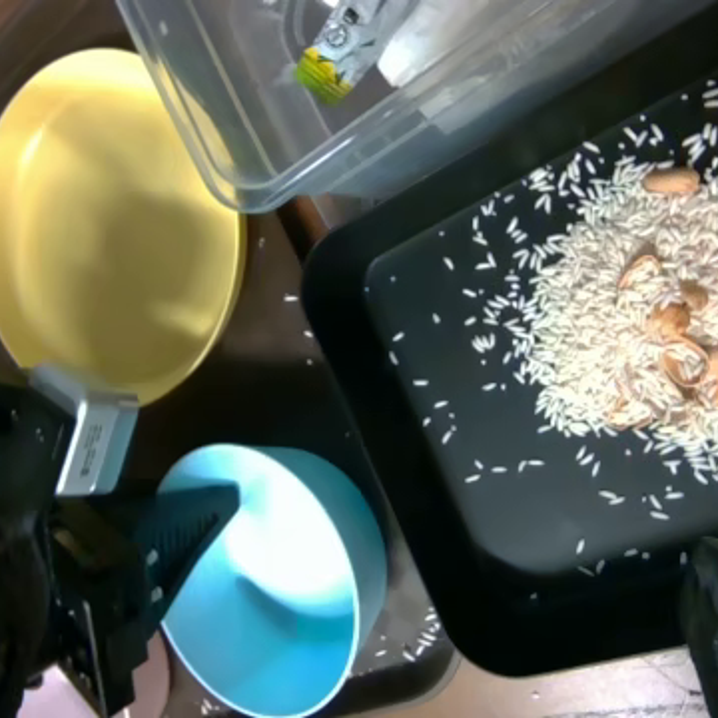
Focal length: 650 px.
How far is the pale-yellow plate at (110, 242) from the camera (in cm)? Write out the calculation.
Real size ≈ 17.7 cm
Opposite edges: (10, 103), (184, 378)
Size in pixels = sqrt((184 - 10)^2 + (378 - 103)^2) = 325 px
Distance from the camera = focal length * real size / size in pixels = 650 * 17.7 / 325 = 35.4 cm
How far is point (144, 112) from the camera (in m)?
0.319
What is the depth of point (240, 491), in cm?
31.7
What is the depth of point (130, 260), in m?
0.345
